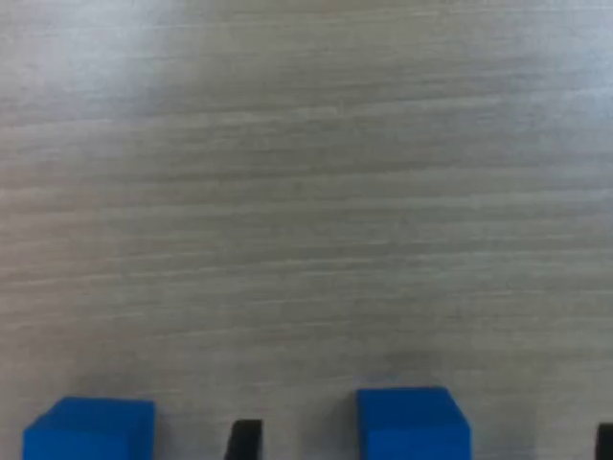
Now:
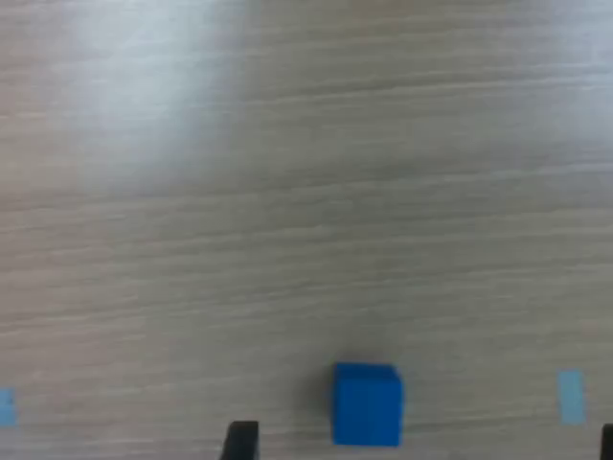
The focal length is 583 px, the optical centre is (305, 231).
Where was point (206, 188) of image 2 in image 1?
out of view
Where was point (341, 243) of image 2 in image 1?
[68, 215]
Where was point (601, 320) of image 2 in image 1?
[464, 336]
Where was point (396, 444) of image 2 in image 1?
out of view
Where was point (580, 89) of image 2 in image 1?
out of view
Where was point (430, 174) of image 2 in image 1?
[202, 112]
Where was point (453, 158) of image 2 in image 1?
[237, 87]
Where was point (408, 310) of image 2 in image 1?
[174, 317]
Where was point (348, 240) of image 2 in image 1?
[78, 210]
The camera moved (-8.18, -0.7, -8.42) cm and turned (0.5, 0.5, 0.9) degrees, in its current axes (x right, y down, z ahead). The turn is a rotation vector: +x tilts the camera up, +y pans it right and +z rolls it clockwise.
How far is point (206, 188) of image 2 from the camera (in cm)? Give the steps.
In image 1: out of view, so can't triangulate
Depth ≈ 24.2 cm
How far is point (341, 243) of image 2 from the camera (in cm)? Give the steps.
In image 1: (68, 215)
Lens distortion: small
Corrected for the turn = (68, 215) rotated by (-0.5, -0.5, -0.9) degrees = (62, 224)
Disparity in x = 62 - 341 = -279 px
Pixels from centre = 62 - 305 = -243 px
Depth = (focal length · move right - pixels from centre · move ahead) / disparity = (583 · (-8.18) - (-243) · (-8.42)) / (-279) = (-4768.94 - 2046.06) / (-279) = -6815 / (-279) = 24.4 cm
